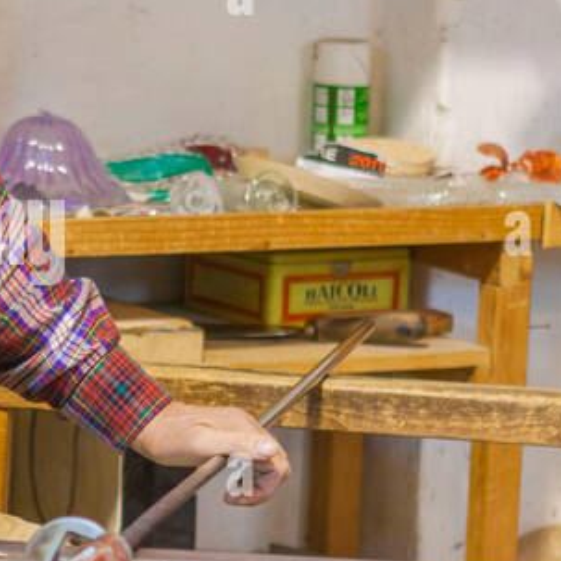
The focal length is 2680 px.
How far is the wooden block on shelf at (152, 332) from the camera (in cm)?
416.4
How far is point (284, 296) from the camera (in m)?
4.38
